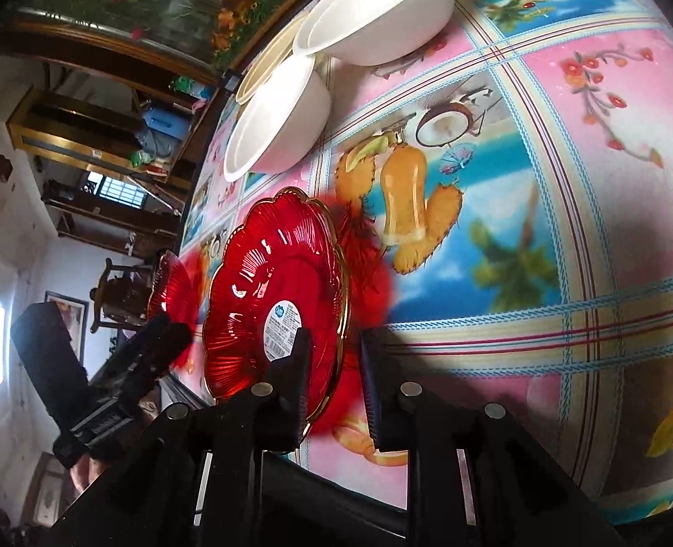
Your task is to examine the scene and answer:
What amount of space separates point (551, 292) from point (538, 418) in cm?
4.4

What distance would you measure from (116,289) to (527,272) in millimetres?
1624

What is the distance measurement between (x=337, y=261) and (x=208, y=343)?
135 mm

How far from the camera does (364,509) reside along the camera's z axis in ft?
0.323

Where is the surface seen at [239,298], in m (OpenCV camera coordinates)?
(-0.075, 0.020, 0.207)

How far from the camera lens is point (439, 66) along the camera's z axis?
5.08 inches

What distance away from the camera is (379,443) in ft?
0.218

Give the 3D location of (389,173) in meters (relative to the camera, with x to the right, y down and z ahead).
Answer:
(0.029, -0.054, 0.142)

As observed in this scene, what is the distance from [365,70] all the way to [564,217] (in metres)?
0.191

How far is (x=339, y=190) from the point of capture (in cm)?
17.0

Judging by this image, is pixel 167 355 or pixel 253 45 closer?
pixel 167 355

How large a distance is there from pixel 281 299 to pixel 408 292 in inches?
3.64

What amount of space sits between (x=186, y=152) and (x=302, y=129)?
185.3 cm

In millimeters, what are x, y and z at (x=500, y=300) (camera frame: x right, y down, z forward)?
(60, 10, 89)

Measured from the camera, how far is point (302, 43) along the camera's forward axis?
0.557 feet

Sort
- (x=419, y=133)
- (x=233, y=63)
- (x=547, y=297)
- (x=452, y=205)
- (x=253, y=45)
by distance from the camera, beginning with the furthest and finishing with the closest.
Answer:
(x=233, y=63)
(x=253, y=45)
(x=419, y=133)
(x=452, y=205)
(x=547, y=297)

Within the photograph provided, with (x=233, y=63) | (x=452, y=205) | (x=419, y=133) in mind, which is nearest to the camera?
(x=452, y=205)

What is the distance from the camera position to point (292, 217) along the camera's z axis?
0.165 metres

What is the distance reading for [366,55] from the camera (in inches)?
5.63

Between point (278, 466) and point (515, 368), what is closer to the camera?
point (515, 368)

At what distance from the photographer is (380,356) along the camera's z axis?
96 mm

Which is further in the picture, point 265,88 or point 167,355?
point 265,88

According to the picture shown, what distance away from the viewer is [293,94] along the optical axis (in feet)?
0.714
